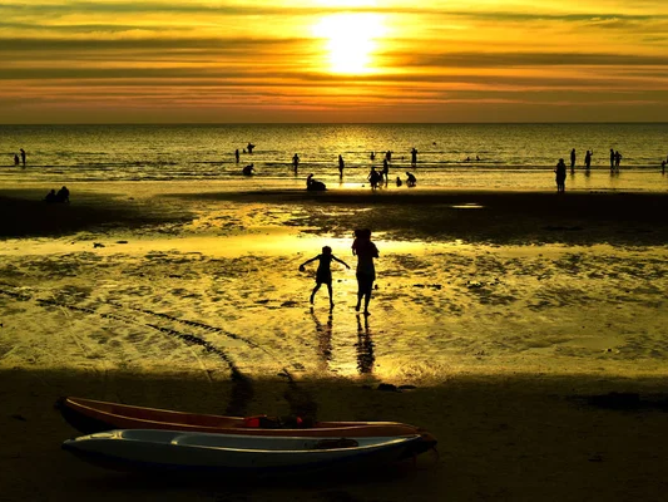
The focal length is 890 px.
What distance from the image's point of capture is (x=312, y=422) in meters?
10.3

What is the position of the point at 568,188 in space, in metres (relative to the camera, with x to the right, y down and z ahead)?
(15.35, -4.06, 58.46)

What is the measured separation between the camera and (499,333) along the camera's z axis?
1739 centimetres

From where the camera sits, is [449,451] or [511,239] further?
[511,239]

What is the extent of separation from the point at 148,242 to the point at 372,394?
64.4 ft

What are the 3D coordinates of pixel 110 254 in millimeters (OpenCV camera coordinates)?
(-7169, 101, 28485)

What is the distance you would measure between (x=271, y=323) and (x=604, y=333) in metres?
6.63

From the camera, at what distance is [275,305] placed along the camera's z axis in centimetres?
2020

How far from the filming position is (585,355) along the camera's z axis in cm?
1569

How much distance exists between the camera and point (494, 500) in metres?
9.18

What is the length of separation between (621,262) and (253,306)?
12.0 meters

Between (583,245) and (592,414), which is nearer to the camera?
(592,414)

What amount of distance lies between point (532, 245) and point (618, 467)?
20781 millimetres

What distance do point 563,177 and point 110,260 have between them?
34.6 meters

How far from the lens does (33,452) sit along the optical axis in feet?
34.8

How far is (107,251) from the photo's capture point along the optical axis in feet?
95.3

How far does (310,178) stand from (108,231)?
24.9 meters

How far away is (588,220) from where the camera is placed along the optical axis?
38.2 m

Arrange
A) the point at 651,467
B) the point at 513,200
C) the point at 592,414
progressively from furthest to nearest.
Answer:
the point at 513,200 > the point at 592,414 > the point at 651,467

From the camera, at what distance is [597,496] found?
930 cm

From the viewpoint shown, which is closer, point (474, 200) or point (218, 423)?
point (218, 423)

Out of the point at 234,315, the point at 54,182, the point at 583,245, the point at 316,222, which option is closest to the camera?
the point at 234,315

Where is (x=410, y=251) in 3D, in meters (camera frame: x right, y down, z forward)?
(2.49, 0.02, 29.02)
